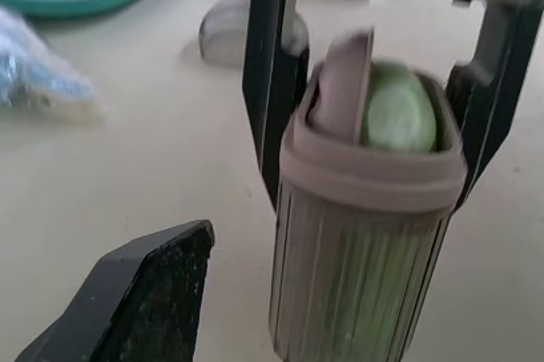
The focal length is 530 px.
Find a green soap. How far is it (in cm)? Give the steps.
Location: (401, 123)
Edge pixels: (366, 103), (434, 112)
Span in the image = sqrt((434 - 366)^2 + (112 - 103)^2) = 69 px
True span: about 1.6 cm
Distance from the camera = focal length * true span / span in the image = 530 * 1.6 / 69 = 12.3 cm
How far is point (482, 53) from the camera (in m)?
0.134
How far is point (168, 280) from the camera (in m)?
0.078
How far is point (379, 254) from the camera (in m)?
0.119
